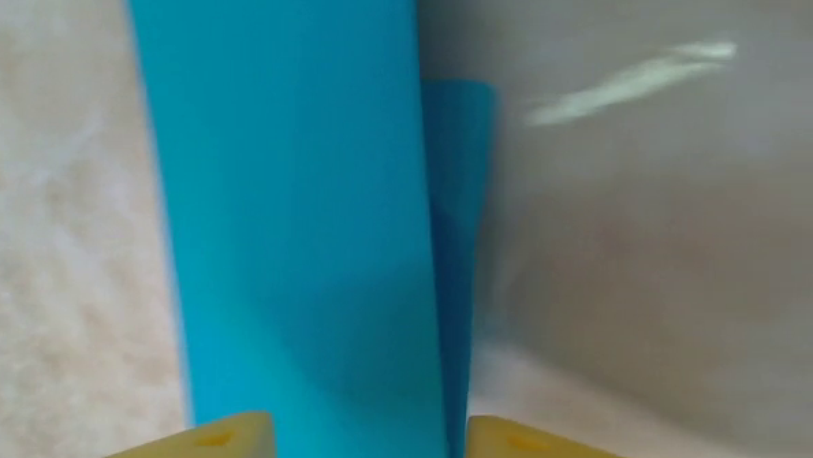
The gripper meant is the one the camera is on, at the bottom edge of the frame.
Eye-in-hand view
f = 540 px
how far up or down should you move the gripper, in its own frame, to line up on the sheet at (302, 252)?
The gripper's vertical error to the sheet at (302, 252), expressed in its own frame, is 0.020 m up.
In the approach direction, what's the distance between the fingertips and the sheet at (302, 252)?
In the gripper's forward direction, the gap from the tips to the sheet at (302, 252) measures 0.031 m.
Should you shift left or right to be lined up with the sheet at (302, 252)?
From the hand's current position, the sheet at (302, 252) is to the left.
